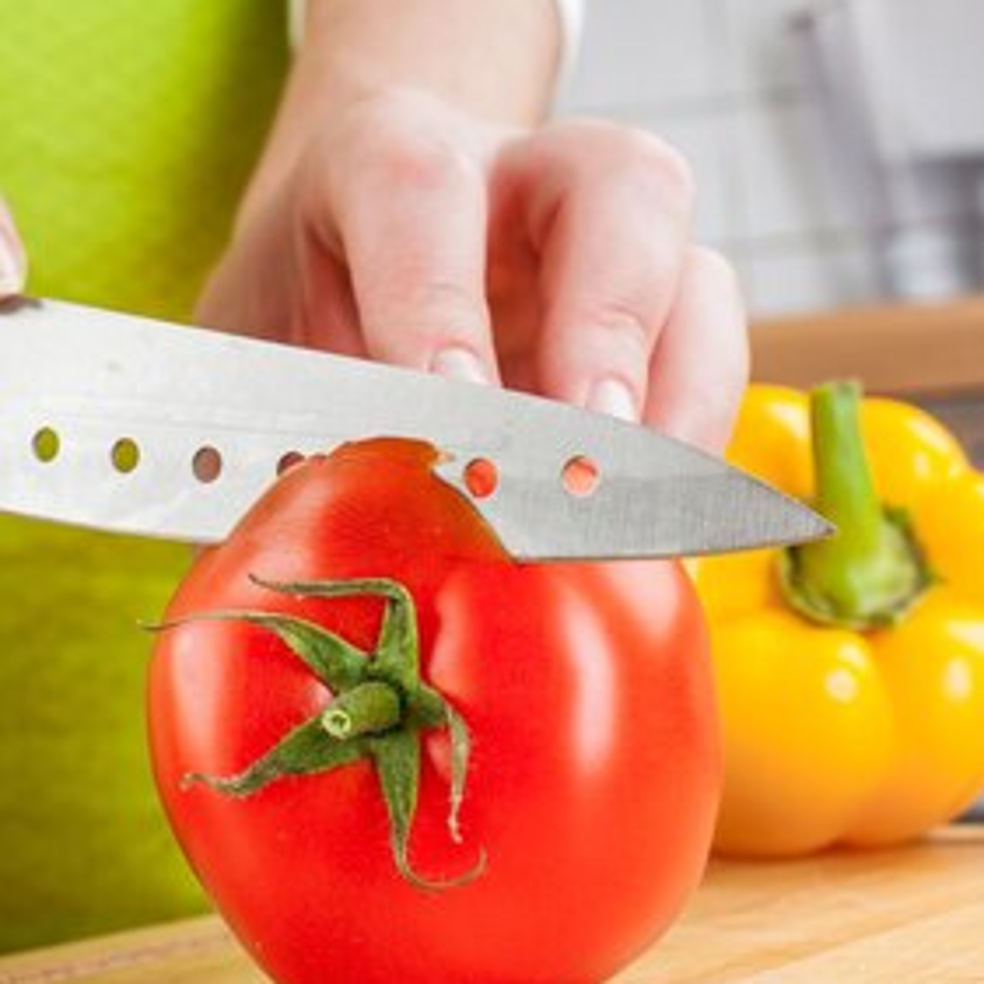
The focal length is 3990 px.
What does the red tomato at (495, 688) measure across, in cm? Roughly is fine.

9 centimeters

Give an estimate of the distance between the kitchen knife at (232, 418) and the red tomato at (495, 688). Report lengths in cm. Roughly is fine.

7 centimeters

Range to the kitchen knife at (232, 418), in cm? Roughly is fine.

64 centimeters

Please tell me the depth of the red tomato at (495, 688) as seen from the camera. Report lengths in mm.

609 millimeters

